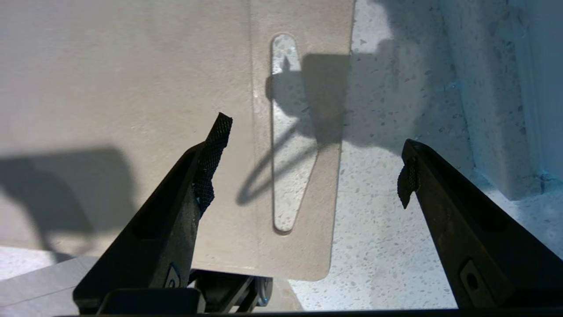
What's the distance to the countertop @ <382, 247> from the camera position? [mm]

233 mm

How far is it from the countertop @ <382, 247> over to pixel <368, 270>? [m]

0.028 m

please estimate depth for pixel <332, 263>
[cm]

24.6 cm

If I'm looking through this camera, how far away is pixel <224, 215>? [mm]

238 mm

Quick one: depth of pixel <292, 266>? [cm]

25.0 cm

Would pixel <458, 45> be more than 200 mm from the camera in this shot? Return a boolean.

false

